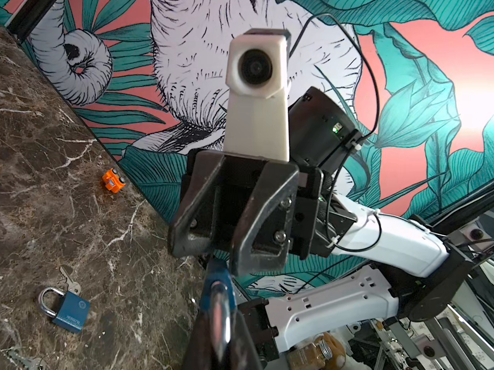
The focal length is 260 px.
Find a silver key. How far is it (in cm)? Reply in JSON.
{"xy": [75, 286], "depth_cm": 35.8}
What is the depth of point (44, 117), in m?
0.512
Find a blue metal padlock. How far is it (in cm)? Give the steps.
Pixel: (69, 317)
Edges: (38, 295), (86, 319)
Size in pixels = sqrt((86 - 38)^2 + (319 - 295)^2) = 54 px
Real size ≈ 6.2 cm
Distance = focal length * real size / size in pixels = 260 * 6.2 / 54 = 29.9 cm
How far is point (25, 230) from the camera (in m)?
0.348
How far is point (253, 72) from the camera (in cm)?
16.1
